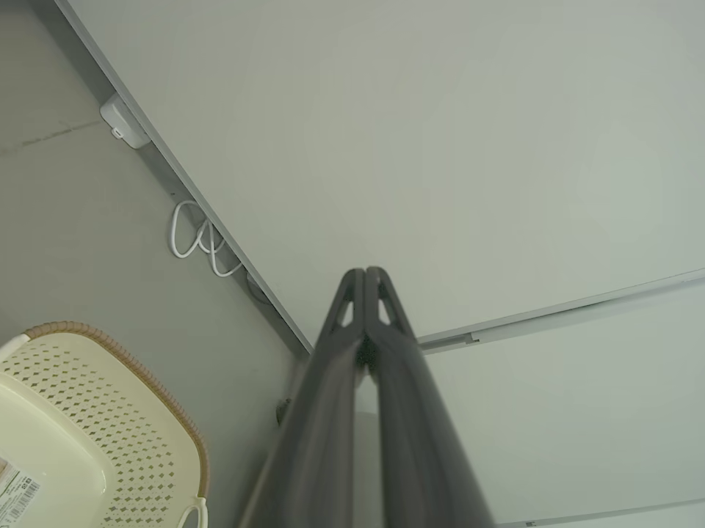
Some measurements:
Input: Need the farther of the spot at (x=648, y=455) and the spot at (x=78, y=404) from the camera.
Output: the spot at (x=648, y=455)
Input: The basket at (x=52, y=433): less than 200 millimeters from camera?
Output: no
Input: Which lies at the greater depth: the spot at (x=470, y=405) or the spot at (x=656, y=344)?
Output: the spot at (x=470, y=405)
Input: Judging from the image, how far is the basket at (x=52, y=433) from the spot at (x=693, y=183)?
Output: approx. 1092 millimeters
